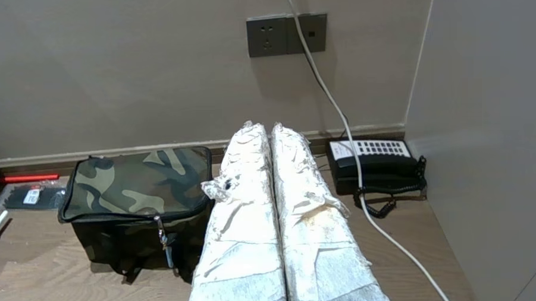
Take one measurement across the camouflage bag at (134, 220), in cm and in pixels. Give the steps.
True size ≈ 27.6 cm
Edge pixels: (134, 154), (135, 276)
Apparent size = √((135 - 134)² + (276 - 154)²) = 122 px
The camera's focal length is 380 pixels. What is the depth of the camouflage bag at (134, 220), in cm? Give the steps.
Depth = focal length · true size / apparent size = 380 · 27.6 / 122 = 86.0 cm
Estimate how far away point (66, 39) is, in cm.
85.1
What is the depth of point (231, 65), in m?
0.90
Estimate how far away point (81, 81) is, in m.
0.93
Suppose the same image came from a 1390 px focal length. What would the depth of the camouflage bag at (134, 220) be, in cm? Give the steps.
Depth = focal length · true size / apparent size = 1390 · 27.6 / 122 = 314.5 cm
